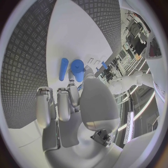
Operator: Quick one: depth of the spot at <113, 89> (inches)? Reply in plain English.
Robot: From where the picture was taken, the spot at <113, 89> is about 12.8 inches away.
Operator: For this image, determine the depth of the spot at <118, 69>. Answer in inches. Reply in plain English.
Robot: The depth of the spot at <118, 69> is 24.9 inches.
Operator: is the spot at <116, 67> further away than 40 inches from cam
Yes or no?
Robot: no
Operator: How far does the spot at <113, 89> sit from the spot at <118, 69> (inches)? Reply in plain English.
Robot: The segment joining the spot at <118, 69> and the spot at <113, 89> has a length of 20.4 inches.
